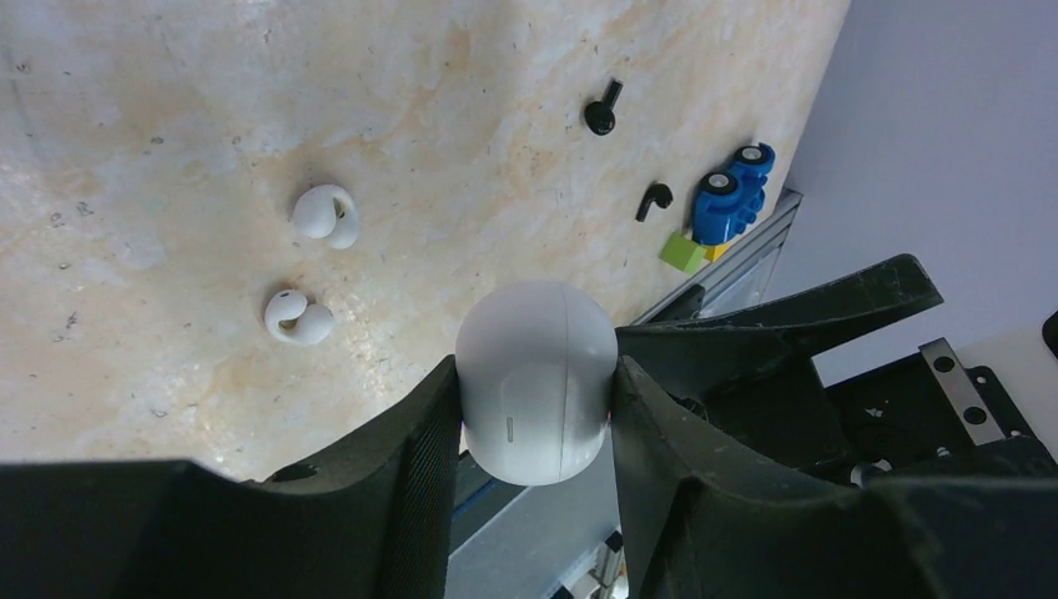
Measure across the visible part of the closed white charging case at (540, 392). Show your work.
True span: about 5.4 cm
Endpoints: (529, 281), (550, 484)
Apparent span = sqrt((550 - 529)^2 + (484 - 281)^2) = 204 px
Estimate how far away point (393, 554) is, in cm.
7.4
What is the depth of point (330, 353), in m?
0.254
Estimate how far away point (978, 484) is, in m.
0.033
